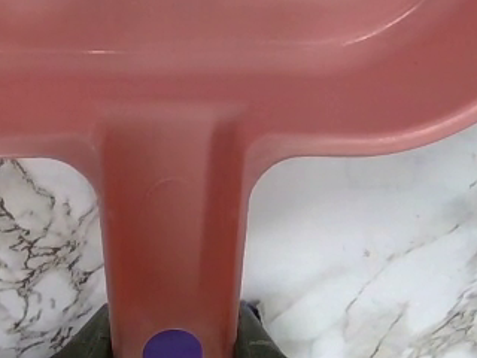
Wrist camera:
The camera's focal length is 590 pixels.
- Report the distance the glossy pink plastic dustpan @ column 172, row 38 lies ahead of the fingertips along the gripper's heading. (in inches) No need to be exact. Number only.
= 1
